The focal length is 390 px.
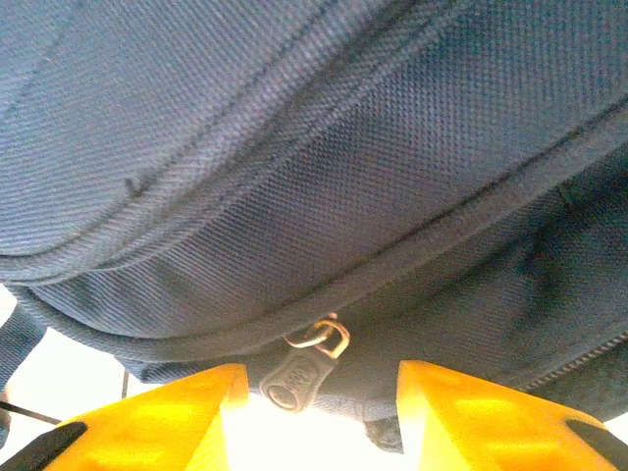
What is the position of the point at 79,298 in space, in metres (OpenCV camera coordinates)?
(-0.060, 0.015, 0.099)

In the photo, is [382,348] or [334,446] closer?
[382,348]

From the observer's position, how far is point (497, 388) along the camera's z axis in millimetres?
73

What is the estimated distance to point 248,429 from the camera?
0.571 feet

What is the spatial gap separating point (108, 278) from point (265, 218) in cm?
4.4

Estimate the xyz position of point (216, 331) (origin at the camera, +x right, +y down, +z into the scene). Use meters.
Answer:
(-0.025, 0.023, 0.098)

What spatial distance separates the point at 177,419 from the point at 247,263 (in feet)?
0.116

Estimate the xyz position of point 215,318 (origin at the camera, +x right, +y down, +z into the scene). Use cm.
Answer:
(-2.4, 2.0, 9.6)

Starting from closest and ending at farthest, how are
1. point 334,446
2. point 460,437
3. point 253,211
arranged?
1. point 460,437
2. point 253,211
3. point 334,446

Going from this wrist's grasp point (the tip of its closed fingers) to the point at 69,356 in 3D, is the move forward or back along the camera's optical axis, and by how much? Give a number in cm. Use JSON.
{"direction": "forward", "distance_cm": 10.1}

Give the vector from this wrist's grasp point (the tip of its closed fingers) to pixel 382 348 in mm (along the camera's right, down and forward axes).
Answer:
(16, -6, 9)

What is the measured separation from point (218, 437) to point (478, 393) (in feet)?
0.159

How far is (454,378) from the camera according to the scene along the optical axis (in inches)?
3.07

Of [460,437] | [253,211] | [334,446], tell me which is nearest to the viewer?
[460,437]

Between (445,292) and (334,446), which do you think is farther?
(334,446)

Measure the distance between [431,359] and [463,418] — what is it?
3.3 centimetres

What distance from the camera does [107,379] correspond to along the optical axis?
0.189 metres

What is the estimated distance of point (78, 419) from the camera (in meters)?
0.065

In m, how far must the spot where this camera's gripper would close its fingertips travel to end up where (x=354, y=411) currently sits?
0.023

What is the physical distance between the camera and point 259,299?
3.69 inches

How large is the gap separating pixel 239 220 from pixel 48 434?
51 mm

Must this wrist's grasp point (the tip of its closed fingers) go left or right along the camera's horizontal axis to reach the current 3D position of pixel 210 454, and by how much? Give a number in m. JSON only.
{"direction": "left", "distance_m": 0.020}

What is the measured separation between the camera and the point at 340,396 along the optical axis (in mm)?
107

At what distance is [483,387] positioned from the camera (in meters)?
0.074

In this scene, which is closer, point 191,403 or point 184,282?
point 191,403

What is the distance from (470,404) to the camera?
0.227 ft

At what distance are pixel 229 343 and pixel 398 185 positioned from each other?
56 mm
